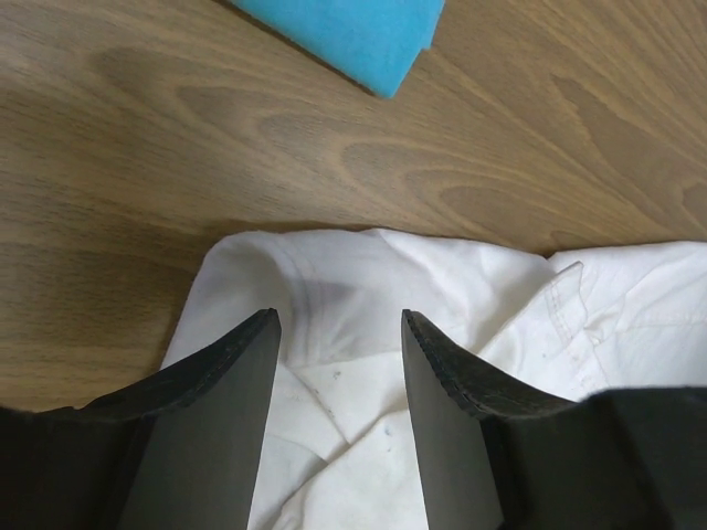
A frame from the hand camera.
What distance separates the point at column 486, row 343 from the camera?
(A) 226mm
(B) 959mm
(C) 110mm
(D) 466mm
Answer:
(A)
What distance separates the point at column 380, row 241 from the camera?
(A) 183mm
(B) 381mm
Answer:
(A)
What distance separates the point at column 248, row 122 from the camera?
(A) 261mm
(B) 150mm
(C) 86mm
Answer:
(B)
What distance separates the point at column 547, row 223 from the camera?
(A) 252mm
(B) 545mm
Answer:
(A)
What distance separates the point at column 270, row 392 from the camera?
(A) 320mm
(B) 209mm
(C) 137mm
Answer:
(C)
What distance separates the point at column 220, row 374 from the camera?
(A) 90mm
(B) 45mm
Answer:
(A)
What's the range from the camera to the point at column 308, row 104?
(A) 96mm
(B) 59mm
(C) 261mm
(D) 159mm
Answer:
(D)
